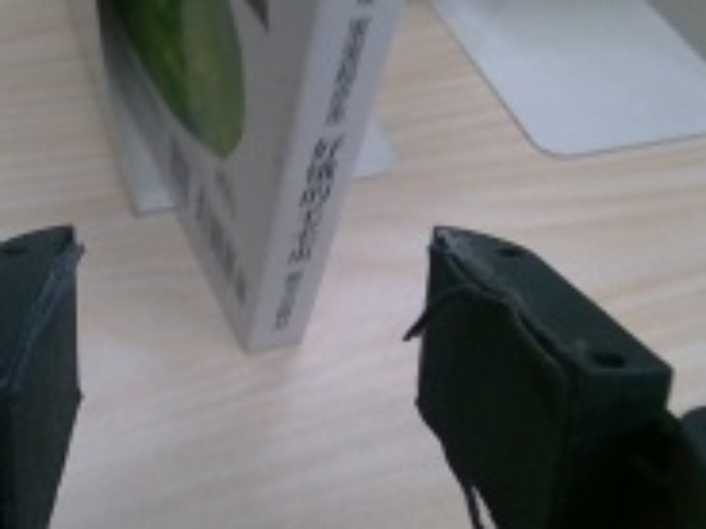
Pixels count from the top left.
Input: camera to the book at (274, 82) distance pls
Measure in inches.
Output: 6.0 inches.
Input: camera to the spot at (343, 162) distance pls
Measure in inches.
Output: 6.5 inches.
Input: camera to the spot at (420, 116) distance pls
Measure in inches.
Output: 11.1 inches.
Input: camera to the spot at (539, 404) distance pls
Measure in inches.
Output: 3.3 inches.
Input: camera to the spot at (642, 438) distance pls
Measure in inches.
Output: 3.2 inches.
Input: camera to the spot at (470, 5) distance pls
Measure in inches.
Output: 12.9 inches.
